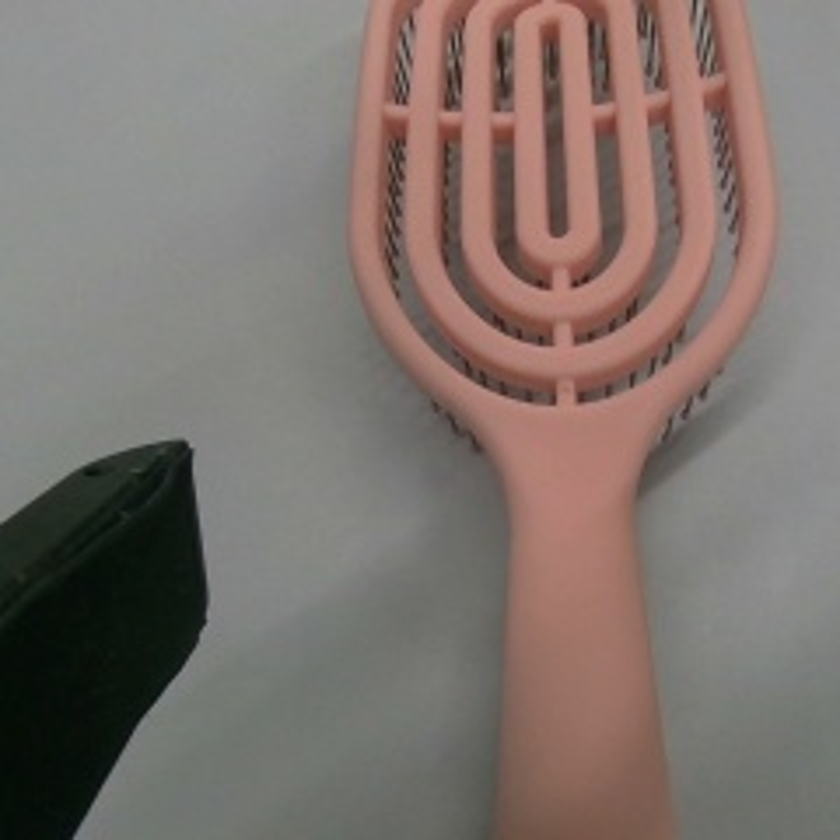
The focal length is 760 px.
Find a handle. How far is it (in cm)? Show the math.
Location: (586, 778)
Endpoints: (505, 642), (649, 642)
Apparent span = 649 − 505 = 144 px
Real span ≈ 2.1 cm
Distance from the camera = focal length × real span ÷ apparent span = 760 × 2.1 ÷ 144 = 11.1 cm
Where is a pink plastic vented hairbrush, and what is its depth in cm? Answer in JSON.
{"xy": [565, 134], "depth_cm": 13.9}
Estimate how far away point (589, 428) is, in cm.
12.6
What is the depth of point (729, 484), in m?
0.15
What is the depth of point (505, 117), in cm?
14.0
